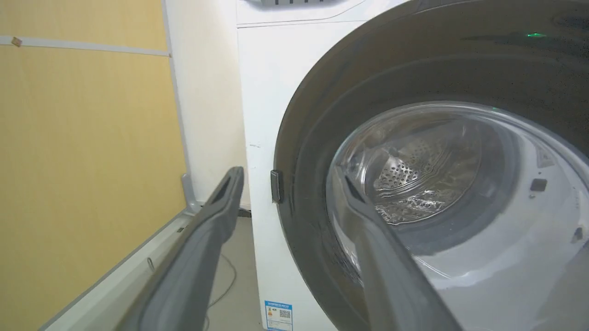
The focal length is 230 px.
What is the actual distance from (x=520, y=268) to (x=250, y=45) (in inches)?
24.67

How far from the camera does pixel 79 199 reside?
0.634m

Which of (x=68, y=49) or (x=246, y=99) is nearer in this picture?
(x=246, y=99)

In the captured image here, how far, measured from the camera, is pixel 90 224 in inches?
26.37

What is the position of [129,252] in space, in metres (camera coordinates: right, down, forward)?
(-0.605, 0.342, 0.814)

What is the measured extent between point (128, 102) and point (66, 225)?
0.427 meters

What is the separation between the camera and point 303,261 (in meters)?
0.433

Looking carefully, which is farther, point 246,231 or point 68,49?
point 246,231

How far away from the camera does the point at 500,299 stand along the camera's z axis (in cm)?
42.6

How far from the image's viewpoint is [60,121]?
571mm

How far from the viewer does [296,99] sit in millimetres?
341

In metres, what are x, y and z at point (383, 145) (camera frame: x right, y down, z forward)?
(0.164, -0.027, 0.410)

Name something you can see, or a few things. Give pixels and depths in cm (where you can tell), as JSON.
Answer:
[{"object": "yellow wall panel", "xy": [82, 184], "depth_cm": 64.0}, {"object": "glass window", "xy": [460, 174]}]

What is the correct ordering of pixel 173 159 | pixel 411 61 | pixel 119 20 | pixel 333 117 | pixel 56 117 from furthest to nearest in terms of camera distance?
pixel 173 159 > pixel 119 20 > pixel 56 117 > pixel 333 117 > pixel 411 61

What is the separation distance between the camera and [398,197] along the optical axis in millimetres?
453

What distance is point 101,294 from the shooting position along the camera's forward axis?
717mm

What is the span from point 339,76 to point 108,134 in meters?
0.769

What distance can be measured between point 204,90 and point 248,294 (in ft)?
2.692
